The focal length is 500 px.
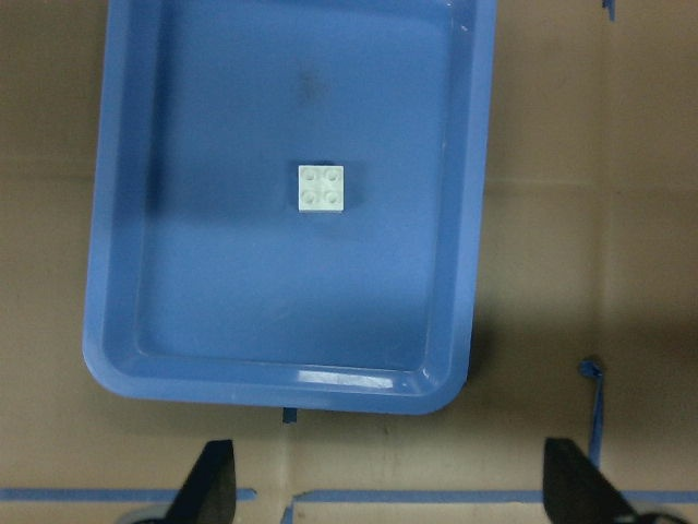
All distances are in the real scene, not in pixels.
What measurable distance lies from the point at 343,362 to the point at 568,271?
199 millimetres

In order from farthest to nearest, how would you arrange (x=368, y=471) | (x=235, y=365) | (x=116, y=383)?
(x=368, y=471), (x=235, y=365), (x=116, y=383)

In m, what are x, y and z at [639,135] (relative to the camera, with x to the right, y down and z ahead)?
(0.237, -0.104, 0.417)

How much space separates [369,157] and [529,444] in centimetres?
26.8

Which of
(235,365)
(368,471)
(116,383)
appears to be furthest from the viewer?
(368,471)

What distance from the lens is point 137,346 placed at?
1.232 ft

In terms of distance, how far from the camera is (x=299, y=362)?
394mm

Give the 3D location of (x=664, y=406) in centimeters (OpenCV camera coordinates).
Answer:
(26.2, 12.2, 42.3)

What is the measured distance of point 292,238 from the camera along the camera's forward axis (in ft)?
1.293

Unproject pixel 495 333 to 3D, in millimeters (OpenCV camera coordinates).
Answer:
(115, 59, 411)

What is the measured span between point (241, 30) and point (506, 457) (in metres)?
0.401

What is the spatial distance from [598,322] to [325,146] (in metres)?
0.265

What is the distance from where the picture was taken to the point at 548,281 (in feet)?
1.355

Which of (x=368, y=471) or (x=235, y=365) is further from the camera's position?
(x=368, y=471)

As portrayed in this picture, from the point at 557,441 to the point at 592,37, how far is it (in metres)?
0.383

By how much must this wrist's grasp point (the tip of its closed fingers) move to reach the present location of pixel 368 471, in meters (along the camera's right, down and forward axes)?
(0.000, 0.110, 0.245)

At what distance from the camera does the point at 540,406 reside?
415 mm

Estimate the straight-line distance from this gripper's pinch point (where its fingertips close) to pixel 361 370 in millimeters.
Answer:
234

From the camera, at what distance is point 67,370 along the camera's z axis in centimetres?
38.5

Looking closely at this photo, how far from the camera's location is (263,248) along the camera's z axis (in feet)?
1.287

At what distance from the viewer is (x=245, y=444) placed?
39.7 cm

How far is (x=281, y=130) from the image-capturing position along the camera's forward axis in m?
0.392

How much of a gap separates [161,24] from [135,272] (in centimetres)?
18.6

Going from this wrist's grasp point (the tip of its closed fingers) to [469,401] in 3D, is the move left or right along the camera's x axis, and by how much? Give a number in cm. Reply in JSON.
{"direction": "right", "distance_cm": 8.2}

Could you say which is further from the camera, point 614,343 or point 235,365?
point 614,343

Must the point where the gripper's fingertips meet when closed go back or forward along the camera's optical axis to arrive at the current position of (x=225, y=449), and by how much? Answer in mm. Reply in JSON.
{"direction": "back", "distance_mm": 22}
